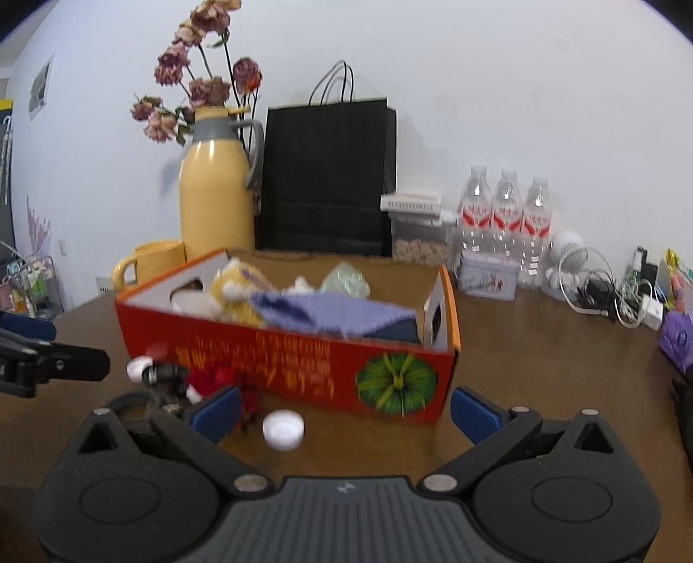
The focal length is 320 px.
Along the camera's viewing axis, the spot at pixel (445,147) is 0.562 m out.
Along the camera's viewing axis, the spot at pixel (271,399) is 0.260 m out.
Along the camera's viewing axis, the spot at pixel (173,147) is 0.748 m out.
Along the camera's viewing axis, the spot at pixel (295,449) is 0.213 m out.
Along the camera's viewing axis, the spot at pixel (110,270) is 1.031 m out.
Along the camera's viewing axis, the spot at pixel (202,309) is 0.317 m out.
